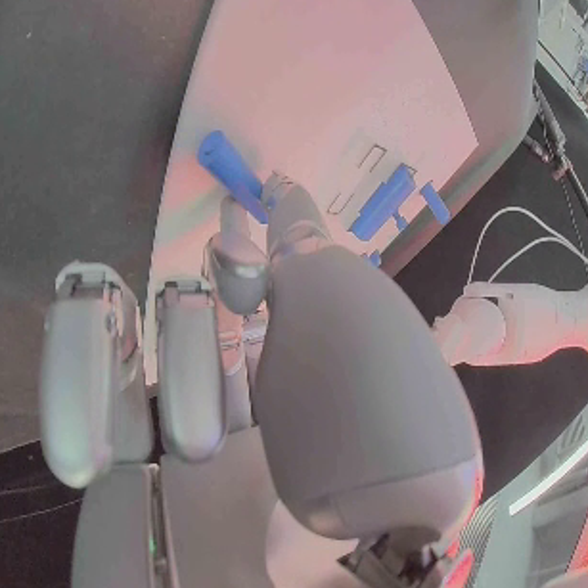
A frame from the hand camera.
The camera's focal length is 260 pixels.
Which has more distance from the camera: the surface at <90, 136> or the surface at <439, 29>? the surface at <439, 29>
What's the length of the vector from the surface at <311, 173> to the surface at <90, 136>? 11.7 centimetres
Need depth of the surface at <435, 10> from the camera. 9.5 centimetres
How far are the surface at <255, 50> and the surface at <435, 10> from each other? 10.8 centimetres
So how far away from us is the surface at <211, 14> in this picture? 6.3 centimetres
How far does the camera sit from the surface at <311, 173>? 15.0 centimetres
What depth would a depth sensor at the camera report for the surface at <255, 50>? 7.8 centimetres
